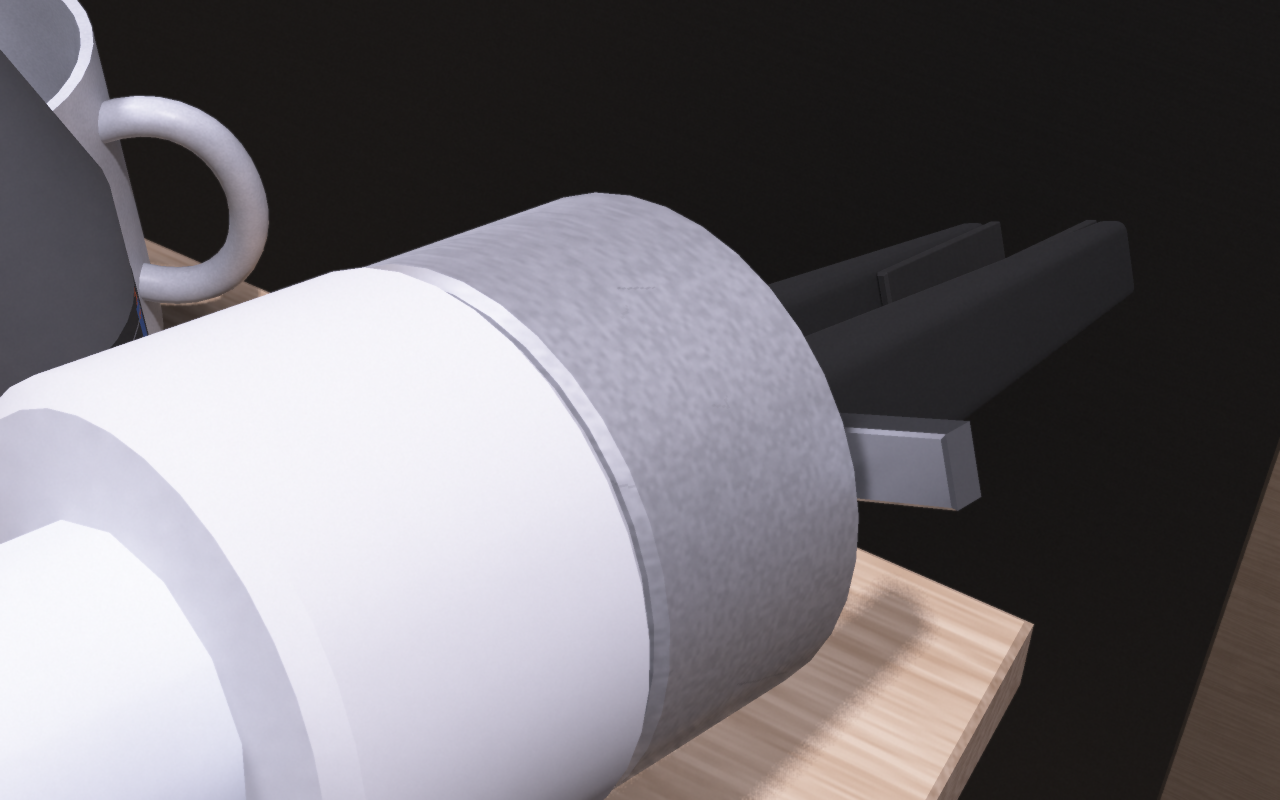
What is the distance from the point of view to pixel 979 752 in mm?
512

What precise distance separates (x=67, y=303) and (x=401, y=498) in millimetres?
203

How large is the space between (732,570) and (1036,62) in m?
0.632

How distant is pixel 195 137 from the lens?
0.513 meters

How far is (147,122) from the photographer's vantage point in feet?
1.672

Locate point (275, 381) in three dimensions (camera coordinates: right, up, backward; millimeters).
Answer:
(-38, 2, -219)

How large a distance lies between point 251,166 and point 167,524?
1.070 feet

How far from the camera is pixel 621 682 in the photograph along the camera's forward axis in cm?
23.3

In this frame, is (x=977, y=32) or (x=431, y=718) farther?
(x=977, y=32)

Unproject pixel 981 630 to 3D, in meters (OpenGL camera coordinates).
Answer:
(0.083, -0.056, -0.509)

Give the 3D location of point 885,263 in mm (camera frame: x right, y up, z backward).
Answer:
(40, 22, -339)

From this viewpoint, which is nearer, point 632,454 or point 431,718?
point 431,718

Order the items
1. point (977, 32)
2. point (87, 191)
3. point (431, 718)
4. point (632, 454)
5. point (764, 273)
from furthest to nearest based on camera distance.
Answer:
1. point (764, 273)
2. point (977, 32)
3. point (87, 191)
4. point (632, 454)
5. point (431, 718)

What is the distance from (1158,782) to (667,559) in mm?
940

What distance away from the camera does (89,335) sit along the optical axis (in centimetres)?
40.7

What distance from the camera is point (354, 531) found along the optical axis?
0.209 metres

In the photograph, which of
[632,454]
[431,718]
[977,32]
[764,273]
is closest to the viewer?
[431,718]

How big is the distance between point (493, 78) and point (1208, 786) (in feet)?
2.535

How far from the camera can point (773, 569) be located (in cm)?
25.0

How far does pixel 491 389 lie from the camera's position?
0.749 feet

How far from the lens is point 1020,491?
1.017m

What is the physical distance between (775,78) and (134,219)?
1.409ft

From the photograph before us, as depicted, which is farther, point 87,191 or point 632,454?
point 87,191
